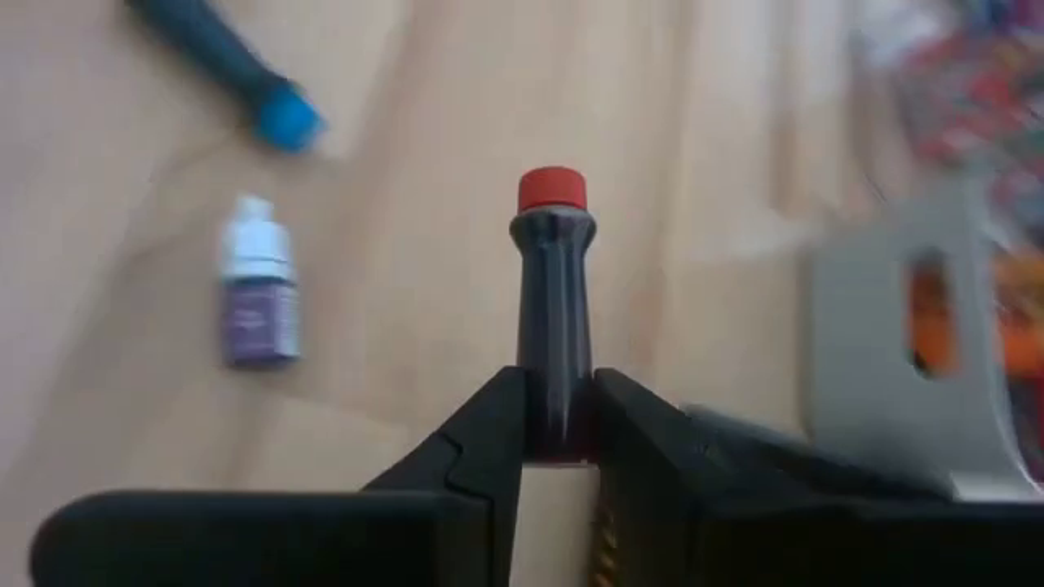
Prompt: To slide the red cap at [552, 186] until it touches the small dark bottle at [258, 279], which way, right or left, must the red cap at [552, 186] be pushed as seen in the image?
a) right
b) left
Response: b

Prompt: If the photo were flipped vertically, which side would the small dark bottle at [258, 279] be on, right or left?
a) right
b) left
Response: b

